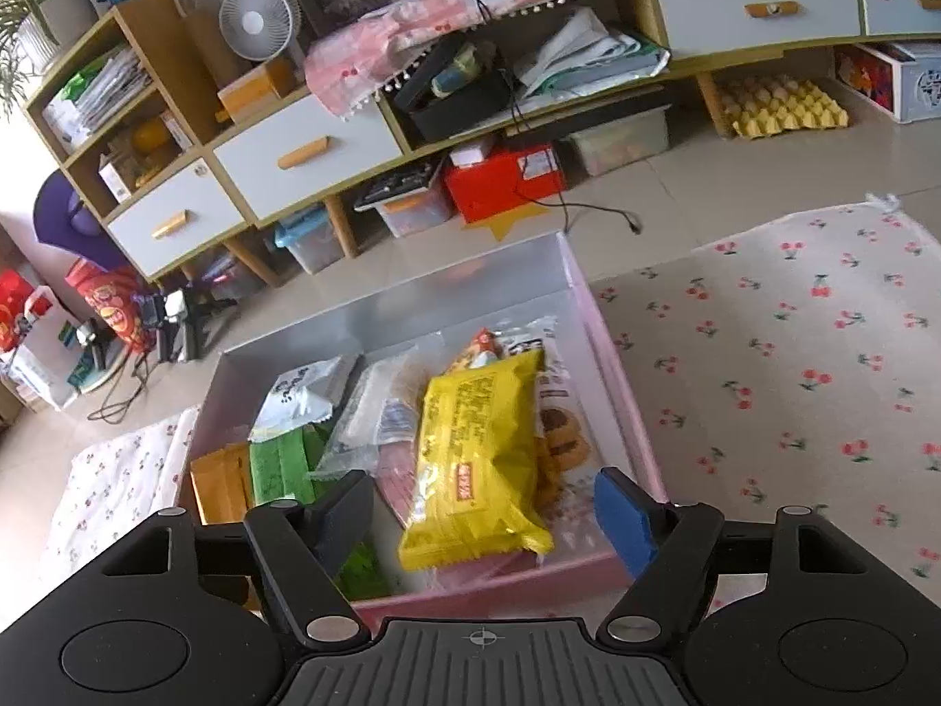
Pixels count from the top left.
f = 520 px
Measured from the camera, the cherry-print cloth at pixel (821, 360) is 8.8 inches away.
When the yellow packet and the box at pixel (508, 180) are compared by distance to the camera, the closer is the yellow packet.
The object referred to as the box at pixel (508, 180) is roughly 8.9 inches long.
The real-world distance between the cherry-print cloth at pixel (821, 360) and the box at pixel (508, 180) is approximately 33.6 inches.
